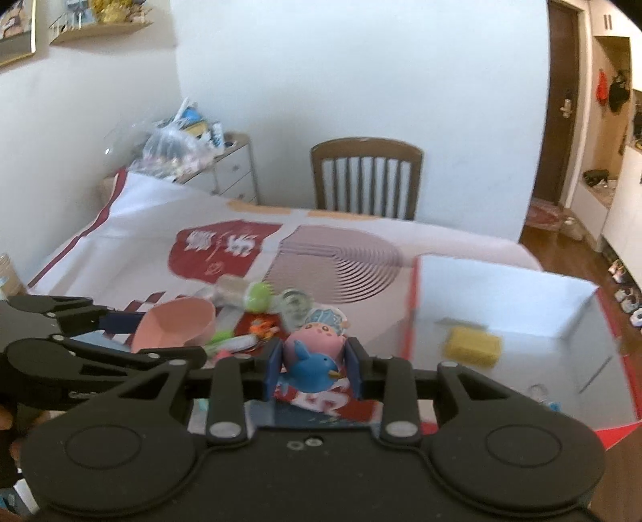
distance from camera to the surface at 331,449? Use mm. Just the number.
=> 52
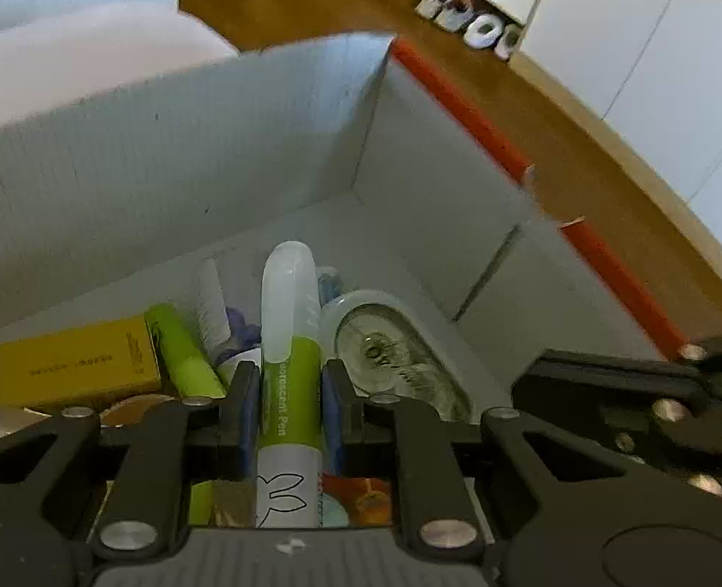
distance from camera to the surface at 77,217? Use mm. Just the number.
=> 204
